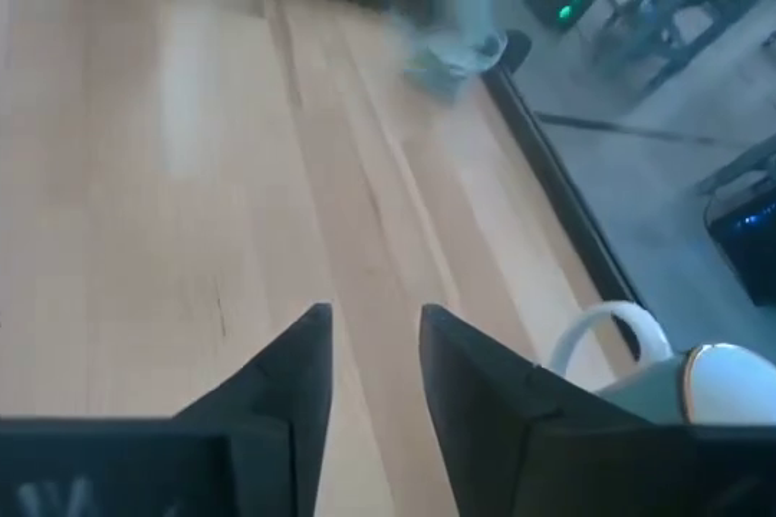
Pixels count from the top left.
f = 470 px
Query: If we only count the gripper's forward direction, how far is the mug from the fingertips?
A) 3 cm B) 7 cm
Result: B
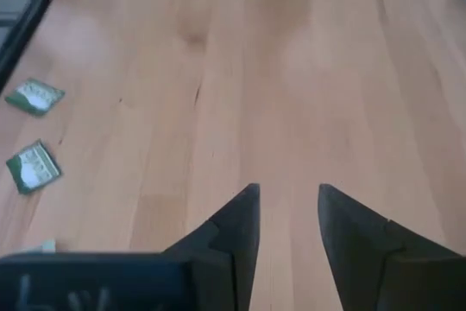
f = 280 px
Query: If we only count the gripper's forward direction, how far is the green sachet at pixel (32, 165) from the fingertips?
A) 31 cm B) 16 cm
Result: B
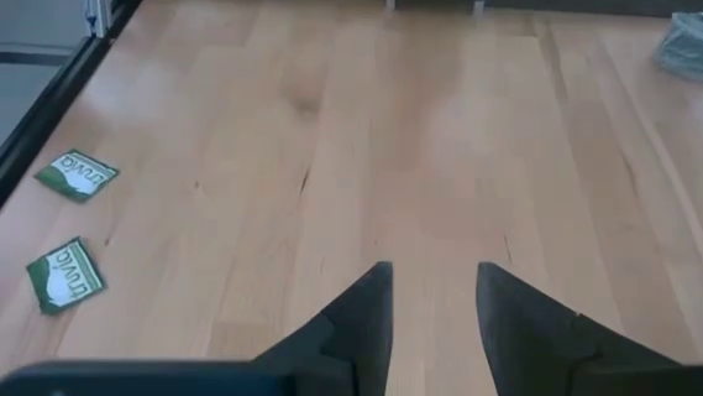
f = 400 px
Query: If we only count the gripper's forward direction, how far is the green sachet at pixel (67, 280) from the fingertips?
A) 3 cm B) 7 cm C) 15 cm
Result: C
